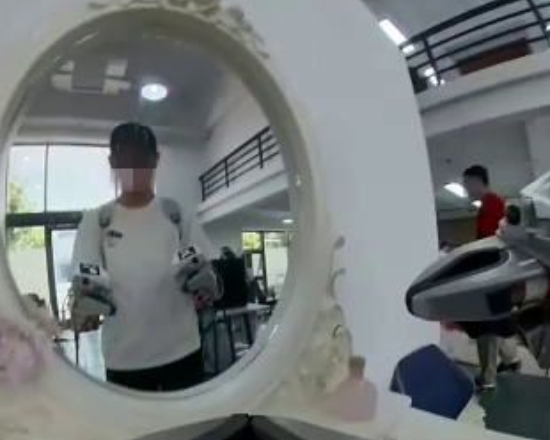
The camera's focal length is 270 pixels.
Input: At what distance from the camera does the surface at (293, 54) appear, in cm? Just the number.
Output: 54.3
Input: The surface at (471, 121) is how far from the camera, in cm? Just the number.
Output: 246.9
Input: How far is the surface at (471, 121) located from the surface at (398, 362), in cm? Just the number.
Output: 278.2
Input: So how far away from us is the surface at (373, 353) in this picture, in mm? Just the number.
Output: 617
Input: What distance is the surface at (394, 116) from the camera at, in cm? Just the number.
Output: 87.5
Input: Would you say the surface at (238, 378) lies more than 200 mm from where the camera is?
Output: yep
